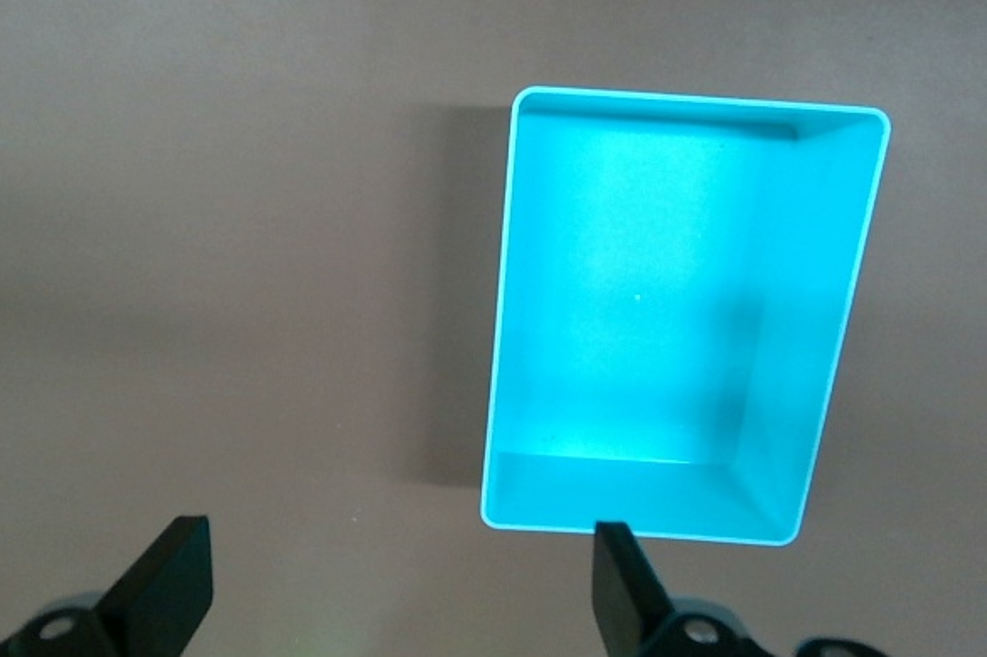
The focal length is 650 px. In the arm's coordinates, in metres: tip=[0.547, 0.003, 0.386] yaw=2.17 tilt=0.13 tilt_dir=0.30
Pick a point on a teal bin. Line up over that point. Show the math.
Teal bin: at (686, 231)
Where the gripper would land: (452, 257)
Gap right in the picture: about 0.191 m
Gap up in the picture: about 0.022 m
Picture right, in the arm's axes = (cos(yaw), sin(yaw)) = (cos(2.17), sin(2.17)) = (-0.564, 0.826)
Picture up, in the arm's axes = (-sin(yaw), cos(yaw)) = (-0.826, -0.564)
Move = gap right * picture right + gap up * picture up = 0.191 * (-0.564, 0.826) + 0.022 * (-0.826, -0.564) = (-0.126, 0.145) m
Target = tip + move = (0.547, 0.003) + (-0.126, 0.145) = (0.421, 0.148) m
Length of the move = sqrt((-0.126)^2 + 0.145^2) = 0.192 m
Lined up already (within 0.02 m)? 0.192 >= 0.02, so no
